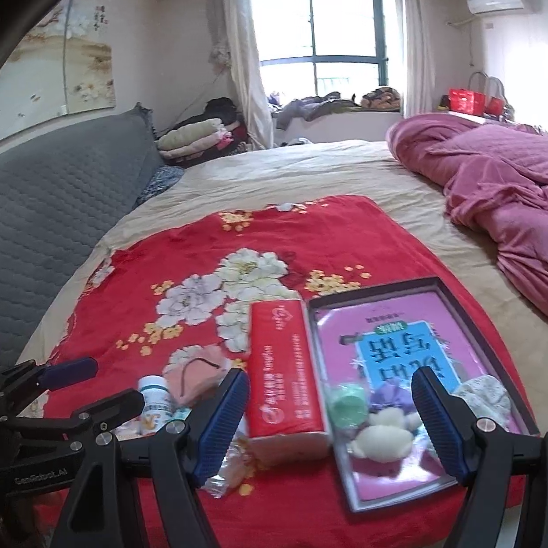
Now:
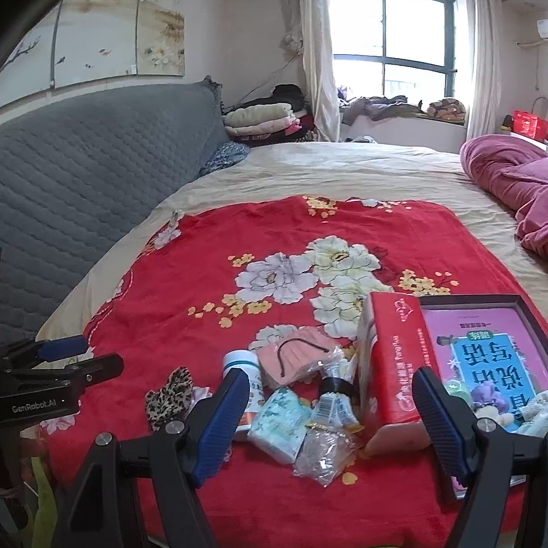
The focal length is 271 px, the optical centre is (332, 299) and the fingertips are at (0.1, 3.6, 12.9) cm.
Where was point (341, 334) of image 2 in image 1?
[241, 348]
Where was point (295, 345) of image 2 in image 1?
[196, 364]
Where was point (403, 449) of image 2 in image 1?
[299, 460]
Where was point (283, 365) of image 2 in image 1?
[183, 385]
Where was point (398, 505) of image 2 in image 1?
[296, 516]
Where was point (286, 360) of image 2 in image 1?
[186, 380]
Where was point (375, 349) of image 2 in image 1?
[251, 361]
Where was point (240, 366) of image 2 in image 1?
[148, 391]
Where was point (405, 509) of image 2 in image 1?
[305, 520]
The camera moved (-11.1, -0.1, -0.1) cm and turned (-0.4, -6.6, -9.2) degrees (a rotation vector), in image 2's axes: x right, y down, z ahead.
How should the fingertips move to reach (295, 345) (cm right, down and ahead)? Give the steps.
Match in image 1: (196, 364)
Lens distortion: too large to triangulate
Estimated depth ≈ 35.2 cm
Right of the camera = (x - centre x) * depth / focal length = (295 - 332) * 35.2 / 271 = -4.8 cm
Down from the camera = (y - centre y) * depth / focal length = (345 - 299) * 35.2 / 271 = 6.0 cm
From the fingertips = (right, down, depth) - fingertips = (-4.8, 6.0, 35.2) - (0.1, 3.6, 12.9) = (-4.9, 2.4, 22.3) cm
Would closing now pinch that exact spot? no
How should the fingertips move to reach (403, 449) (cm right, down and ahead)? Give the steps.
Match in image 1: (299, 460)
Lens distortion: too large to triangulate
Estimated depth ≈ 25.7 cm
Right of the camera ≈ 7.8 cm
Down from the camera ≈ 16.5 cm
From the fingertips = (right, down, depth) - fingertips = (7.8, 16.5, 25.7) - (0.1, 3.6, 12.9) = (7.7, 12.9, 12.8) cm
Would closing now pinch that exact spot? no
